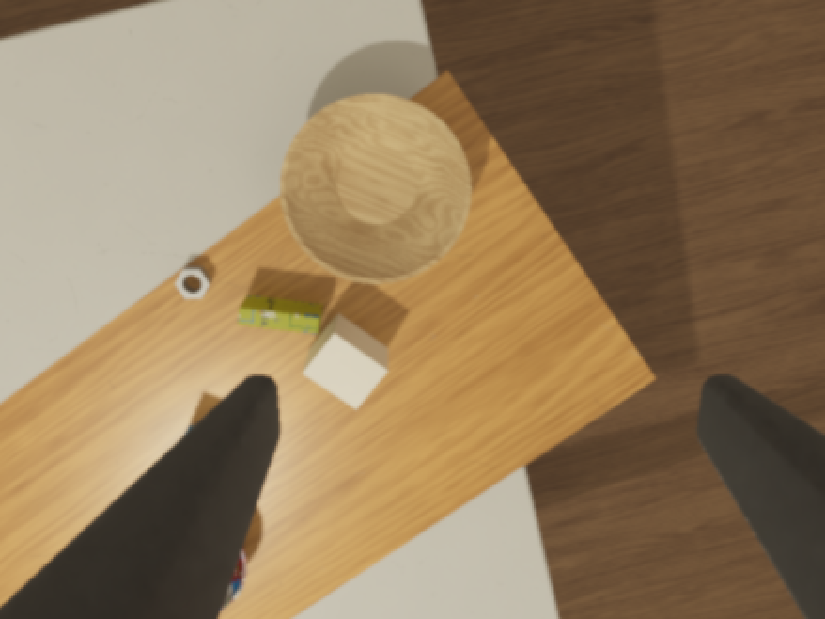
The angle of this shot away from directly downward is 19°.
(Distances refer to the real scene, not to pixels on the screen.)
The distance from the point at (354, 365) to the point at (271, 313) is 6.4 cm.
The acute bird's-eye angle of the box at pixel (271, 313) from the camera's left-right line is 8°.
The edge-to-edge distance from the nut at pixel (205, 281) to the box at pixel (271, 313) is 2.4 cm.
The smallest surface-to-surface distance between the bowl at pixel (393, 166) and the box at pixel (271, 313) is 3.5 cm.
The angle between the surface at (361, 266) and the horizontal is 47°.
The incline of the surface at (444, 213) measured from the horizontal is 45°.
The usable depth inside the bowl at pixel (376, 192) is 2.9 cm.
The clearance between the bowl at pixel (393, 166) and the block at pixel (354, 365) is 3.6 cm.
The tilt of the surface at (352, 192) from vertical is 90°.
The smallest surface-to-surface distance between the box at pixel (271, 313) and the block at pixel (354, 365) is 0.6 cm.
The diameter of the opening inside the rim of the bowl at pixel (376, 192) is 11.1 cm.
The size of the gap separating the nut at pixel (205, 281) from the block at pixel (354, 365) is 8.0 cm.
